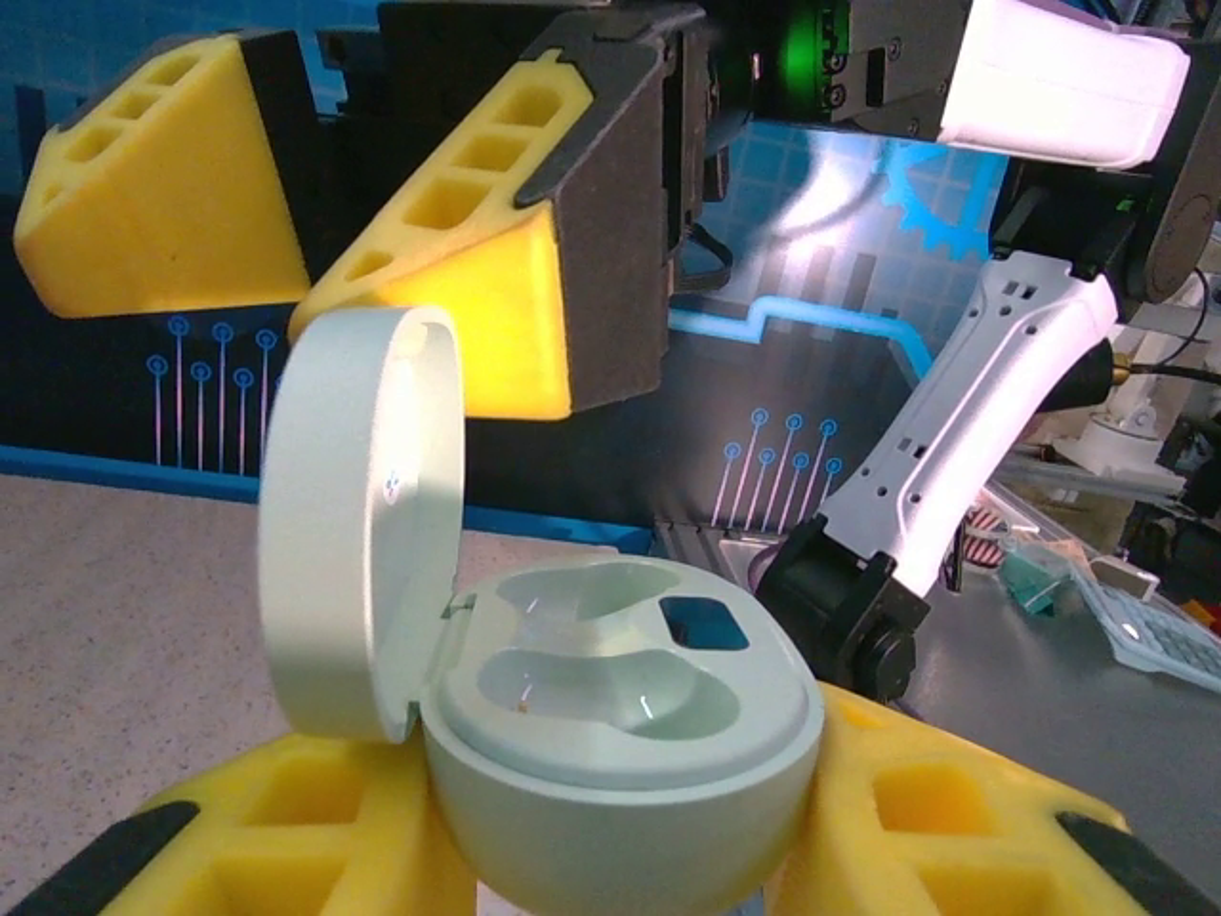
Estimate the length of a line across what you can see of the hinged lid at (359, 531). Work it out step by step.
Real size ≈ 3.6 cm
Opposite edges: (352, 738), (367, 311)
Apparent size = √((367 - 352)² + (738 - 311)²) = 427 px
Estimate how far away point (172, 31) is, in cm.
56.0
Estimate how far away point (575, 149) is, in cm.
10.5
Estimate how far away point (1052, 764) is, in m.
0.52
